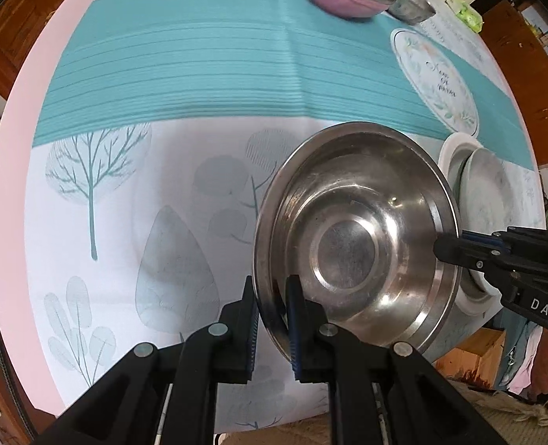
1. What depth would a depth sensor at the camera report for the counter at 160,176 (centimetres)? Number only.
15.2
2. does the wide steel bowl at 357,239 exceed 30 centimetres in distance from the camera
No.
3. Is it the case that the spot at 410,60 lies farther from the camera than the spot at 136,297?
Yes.
